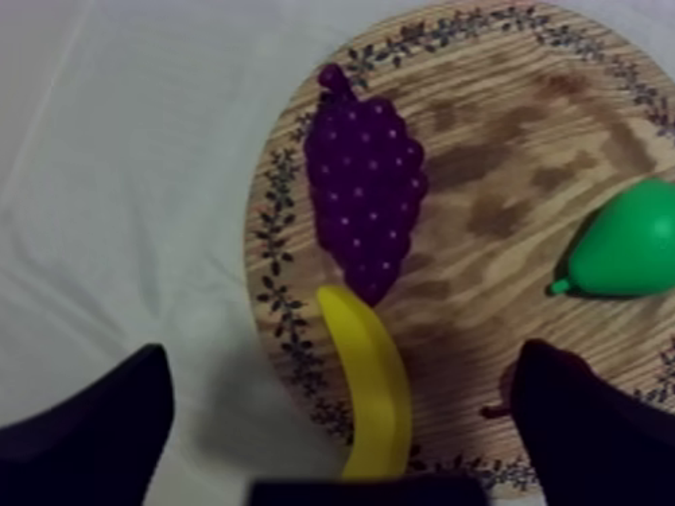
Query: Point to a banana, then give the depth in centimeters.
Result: (x=367, y=385), 28.4 cm
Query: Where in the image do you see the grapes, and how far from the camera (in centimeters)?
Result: (x=367, y=182), 28.1 cm
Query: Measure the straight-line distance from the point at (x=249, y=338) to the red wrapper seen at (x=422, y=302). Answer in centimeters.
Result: Not found
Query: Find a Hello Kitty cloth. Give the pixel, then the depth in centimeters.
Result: No Hello Kitty cloth in this image
